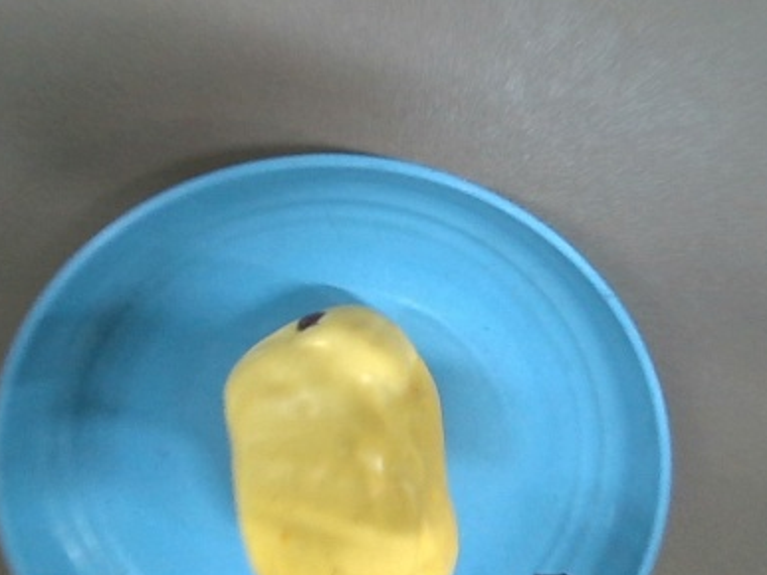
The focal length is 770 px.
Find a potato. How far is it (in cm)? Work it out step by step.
Position in the image: (341, 462)
Opposite edges: (232, 483), (444, 454)
Size in the image = sqrt((444 - 232)^2 + (483 - 454)^2) = 214 px
Actual size: about 5.7 cm
Depth = focal length * actual size / size in the image = 770 * 5.7 / 214 = 20.5 cm
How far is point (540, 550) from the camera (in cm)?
23.9
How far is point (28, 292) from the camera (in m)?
0.228
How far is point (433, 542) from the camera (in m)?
0.200
